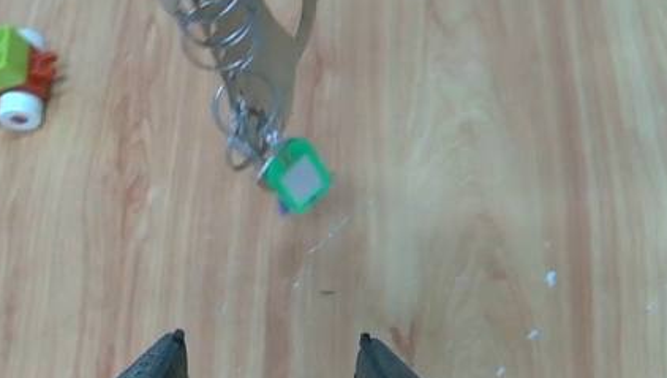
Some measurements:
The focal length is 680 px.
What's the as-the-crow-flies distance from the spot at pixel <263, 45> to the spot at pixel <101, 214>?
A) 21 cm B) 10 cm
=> A
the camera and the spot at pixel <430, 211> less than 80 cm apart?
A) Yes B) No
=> A
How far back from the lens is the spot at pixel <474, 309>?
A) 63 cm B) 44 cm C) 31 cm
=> C
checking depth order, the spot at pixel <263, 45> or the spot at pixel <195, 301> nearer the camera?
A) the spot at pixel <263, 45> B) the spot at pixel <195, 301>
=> A
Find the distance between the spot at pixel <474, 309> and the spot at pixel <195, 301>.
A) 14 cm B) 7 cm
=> A
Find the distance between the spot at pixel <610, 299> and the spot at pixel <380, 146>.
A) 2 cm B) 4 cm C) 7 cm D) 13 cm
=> D
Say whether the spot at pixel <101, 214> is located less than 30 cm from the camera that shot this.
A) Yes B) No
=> B
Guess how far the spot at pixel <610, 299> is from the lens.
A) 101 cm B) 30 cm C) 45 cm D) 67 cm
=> B
